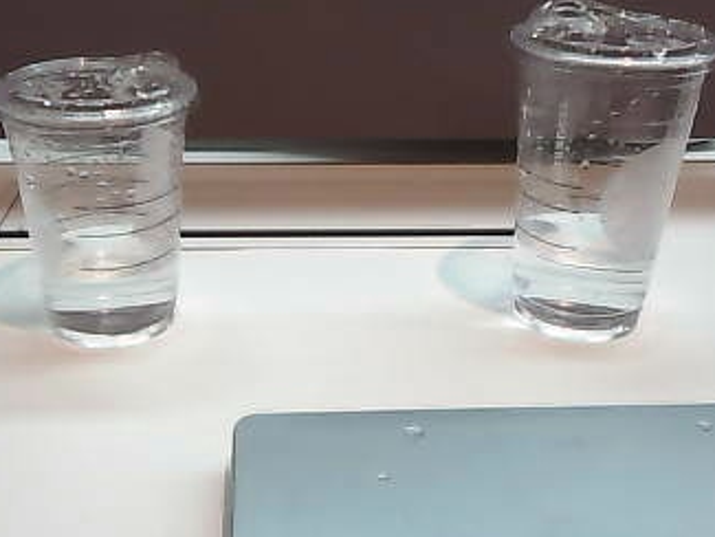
Operator: Would point (3, 227) be farther from the viewpoint than point (60, 146)? True or false?
Robot: true
Operator: Please identify which of point (361, 447) and point (366, 359) is nearest the camera.
Robot: point (361, 447)
Operator: The cup at (95, 201) is how far from the camera?
Robot: 44.8 cm
Operator: How much is the distance from point (361, 447) to the cup at (95, 201)?
Robot: 17.0 cm
